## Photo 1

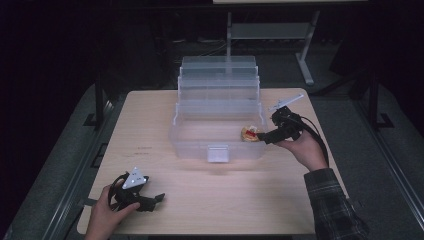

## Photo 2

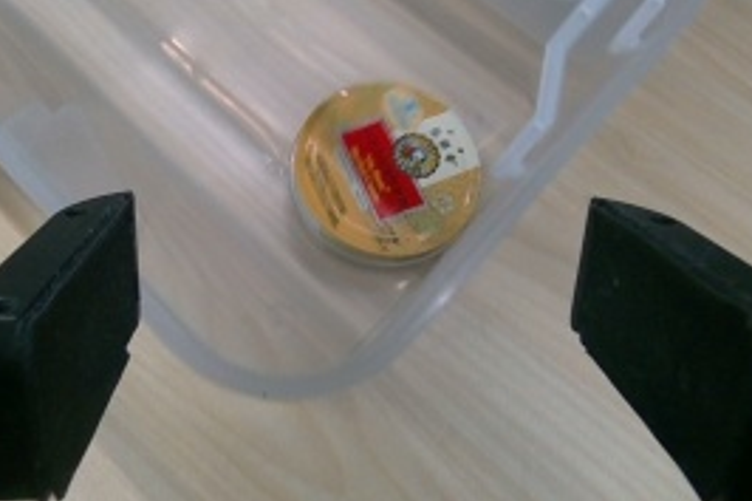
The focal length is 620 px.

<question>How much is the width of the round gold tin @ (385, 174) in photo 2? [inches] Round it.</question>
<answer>Just about 3 in.</answer>
